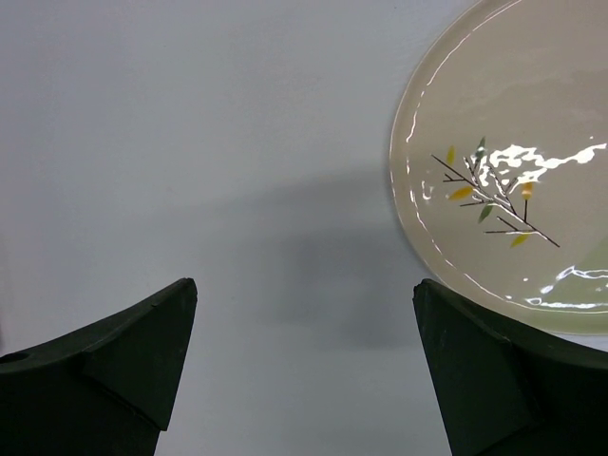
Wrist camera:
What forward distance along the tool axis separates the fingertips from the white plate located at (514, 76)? 5.1 inches
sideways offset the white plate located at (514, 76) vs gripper 4.9 inches right
